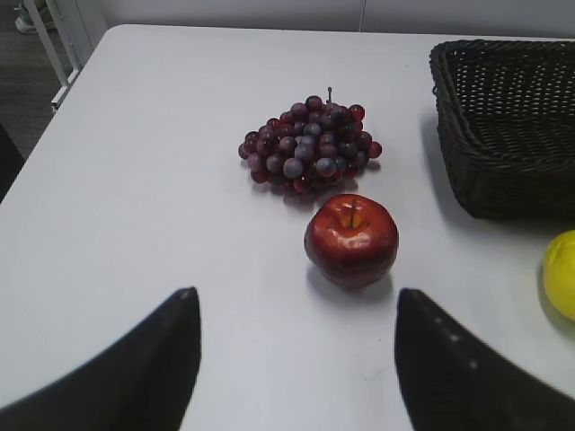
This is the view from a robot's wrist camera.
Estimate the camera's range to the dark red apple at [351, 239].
I'd estimate 31.5 centimetres.

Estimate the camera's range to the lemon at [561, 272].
I'd estimate 33.4 centimetres.

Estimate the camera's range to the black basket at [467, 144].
I'd estimate 35.5 centimetres.

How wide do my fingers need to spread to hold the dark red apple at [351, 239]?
Probably around 6.8 centimetres.

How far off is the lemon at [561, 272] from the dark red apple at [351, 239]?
Somewhere around 16.2 centimetres.

